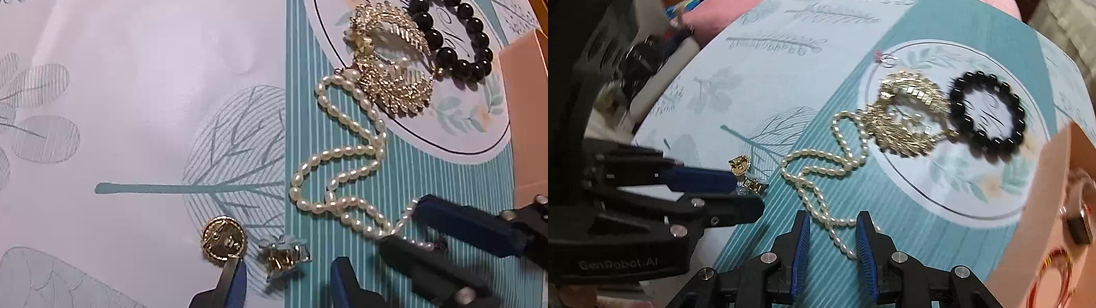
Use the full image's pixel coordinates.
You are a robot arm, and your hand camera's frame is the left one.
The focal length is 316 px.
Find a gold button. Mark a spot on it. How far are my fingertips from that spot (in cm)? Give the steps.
Where the fingertips would meet: at (289, 262), depth ≈ 13.1 cm
Gold button: at (222, 240), depth ≈ 13.1 cm
Forward = object depth − fingertip depth = 13.1 − 13.1 = 0.0 cm
Right of the fingertips ≈ -2.9 cm
Down from the fingertips ≈ -0.9 cm
Distance = √(forward² + right² + down²) = √(0.0² + (-2.9)² + (-0.9)²) = 3.0 cm
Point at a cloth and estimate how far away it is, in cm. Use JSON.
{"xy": [118, 62], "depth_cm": 13.2}
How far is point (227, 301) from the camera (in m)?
0.094
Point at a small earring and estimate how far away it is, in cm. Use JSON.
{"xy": [283, 258], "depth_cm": 13.4}
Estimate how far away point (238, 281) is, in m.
0.112
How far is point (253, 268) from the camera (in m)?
0.135
